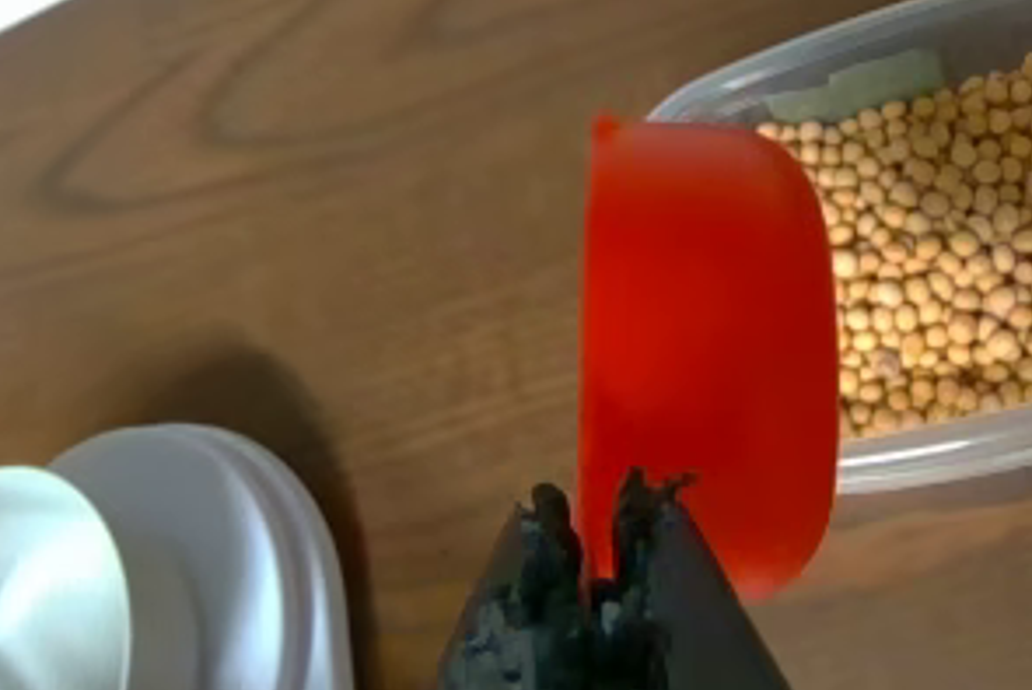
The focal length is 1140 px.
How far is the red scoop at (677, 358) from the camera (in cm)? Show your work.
Real size ≈ 2.5 cm
Edge pixels: (586, 356), (834, 363)
Apparent size = √((834 - 586)² + (363 - 356)²) = 248 px
Depth = focal length · real size / apparent size = 1140 · 2.5 / 248 = 11.5 cm
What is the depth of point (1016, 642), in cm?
30.7
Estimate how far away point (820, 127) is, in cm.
32.7
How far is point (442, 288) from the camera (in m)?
0.42
